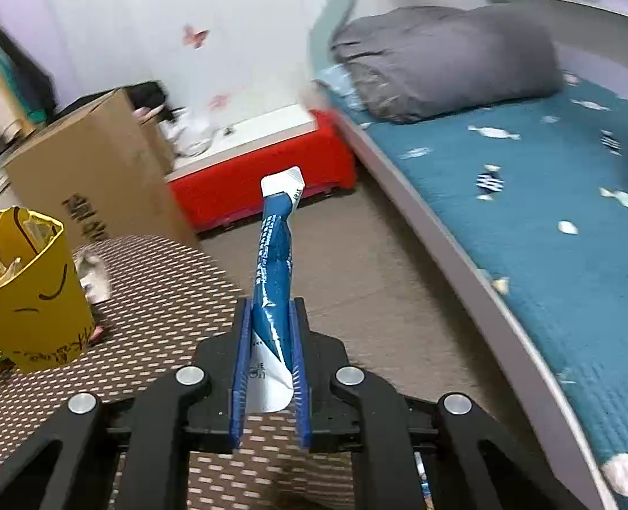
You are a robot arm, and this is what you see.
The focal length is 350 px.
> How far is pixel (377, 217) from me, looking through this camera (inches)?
I'd estimate 58.2 in.
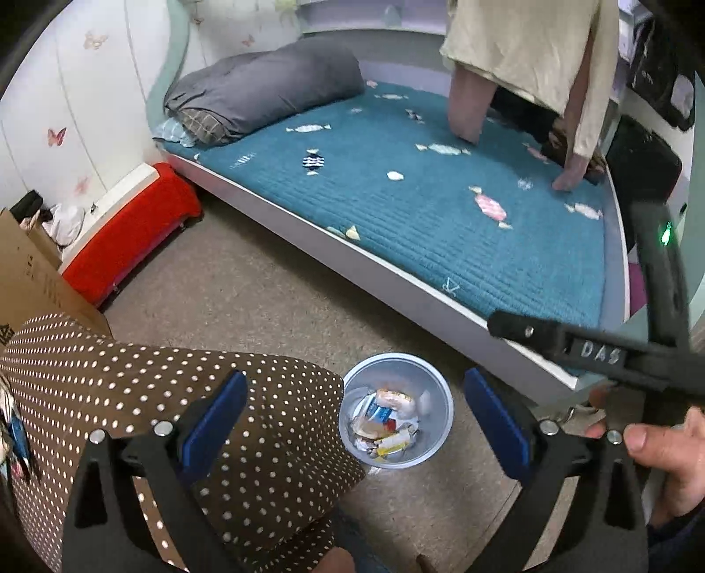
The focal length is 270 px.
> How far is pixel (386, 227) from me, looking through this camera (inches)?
I'd estimate 21.5 in.
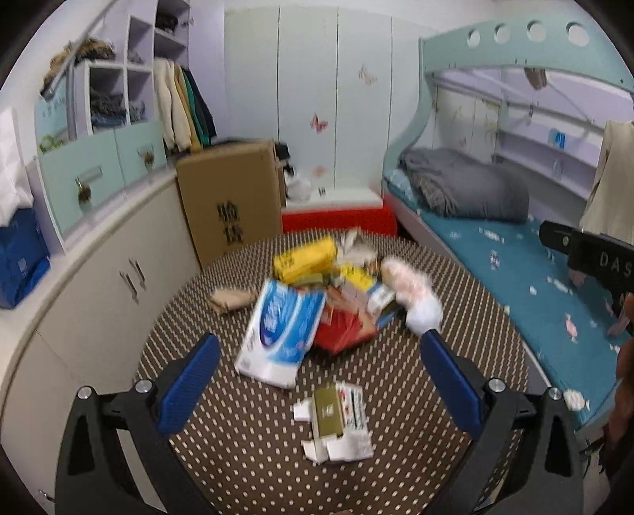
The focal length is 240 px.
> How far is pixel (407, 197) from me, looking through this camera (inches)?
I'd estimate 59.3 in.
